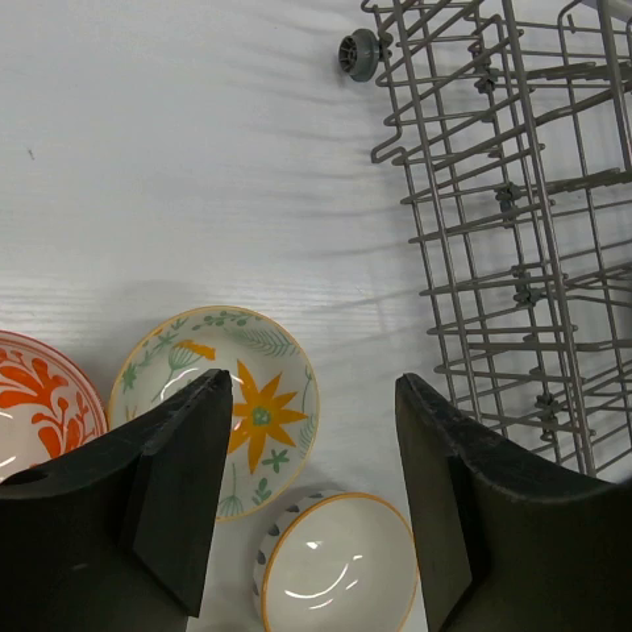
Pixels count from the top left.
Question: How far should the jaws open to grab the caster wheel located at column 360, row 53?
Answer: 0.033 m

